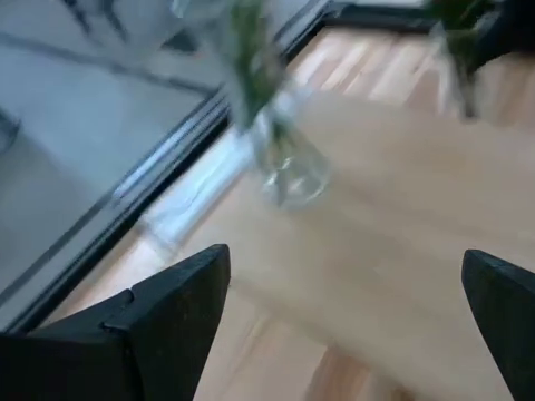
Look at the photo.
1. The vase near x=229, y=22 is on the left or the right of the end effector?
left
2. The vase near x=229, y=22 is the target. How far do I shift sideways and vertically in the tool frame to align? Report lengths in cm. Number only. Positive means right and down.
[-5, -8]
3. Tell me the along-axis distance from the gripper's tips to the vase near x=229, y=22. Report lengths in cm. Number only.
10
